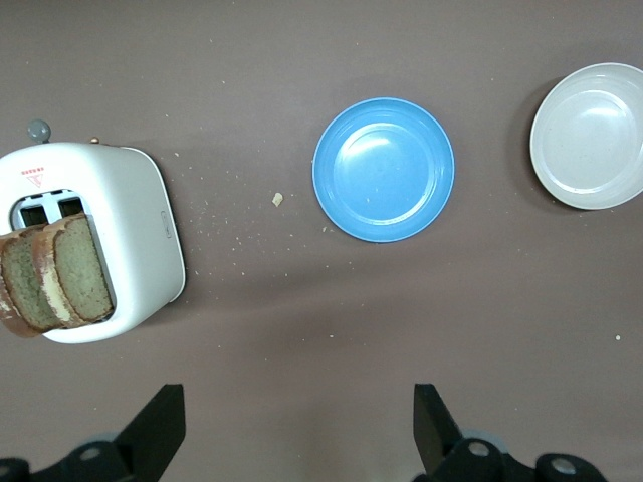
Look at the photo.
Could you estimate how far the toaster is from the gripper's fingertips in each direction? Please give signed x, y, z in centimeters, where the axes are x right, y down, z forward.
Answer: (-27.5, -12.9, 24.0)
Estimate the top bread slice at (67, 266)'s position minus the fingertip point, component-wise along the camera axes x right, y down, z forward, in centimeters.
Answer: (-23.6, -4.2, 20.5)
